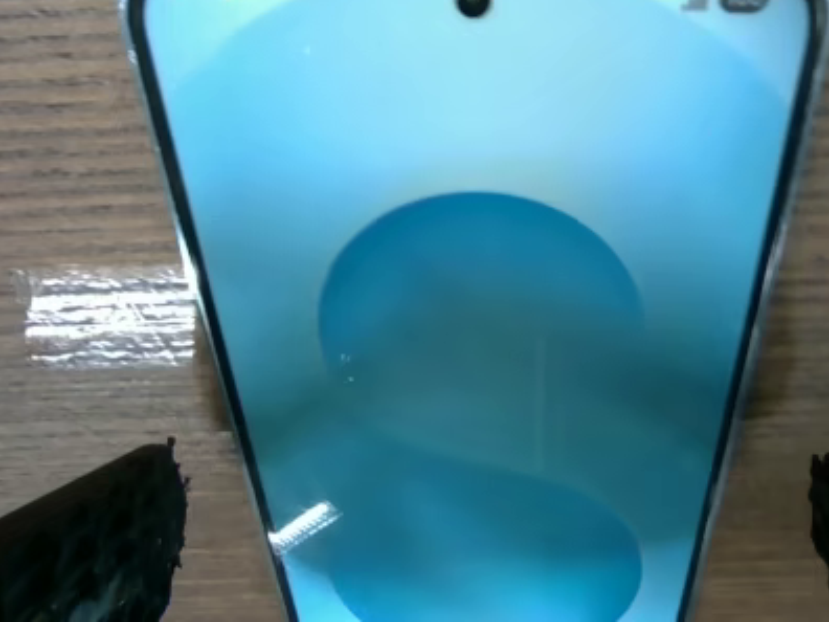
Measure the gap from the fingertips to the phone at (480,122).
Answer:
5.2 cm
